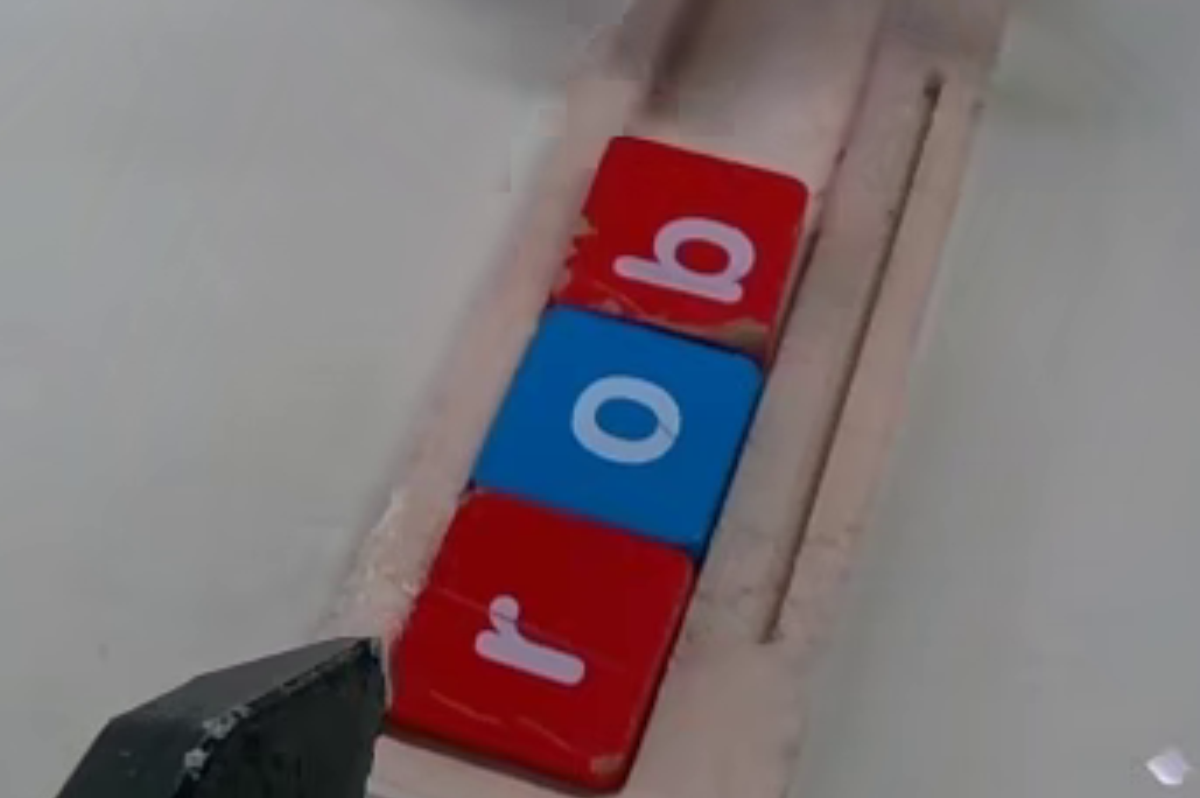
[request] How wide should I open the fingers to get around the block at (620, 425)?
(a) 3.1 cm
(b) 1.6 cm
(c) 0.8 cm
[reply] (a)
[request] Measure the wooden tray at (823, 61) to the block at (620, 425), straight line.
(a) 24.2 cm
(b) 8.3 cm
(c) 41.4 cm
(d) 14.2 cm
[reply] (b)
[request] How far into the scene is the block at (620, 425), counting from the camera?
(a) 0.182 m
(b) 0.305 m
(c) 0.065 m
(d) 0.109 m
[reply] (a)
